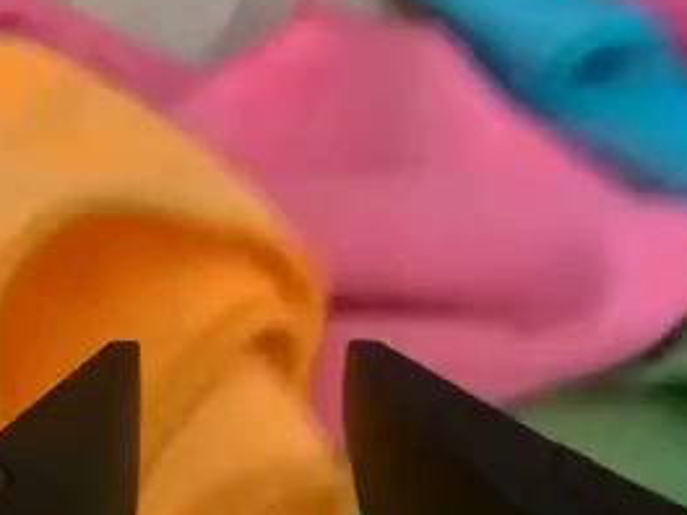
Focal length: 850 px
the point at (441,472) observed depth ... 8 cm.
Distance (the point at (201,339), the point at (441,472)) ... 6 cm.
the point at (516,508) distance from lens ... 7 cm.
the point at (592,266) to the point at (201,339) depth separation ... 3 cm.
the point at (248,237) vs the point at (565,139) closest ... The point at (248,237).
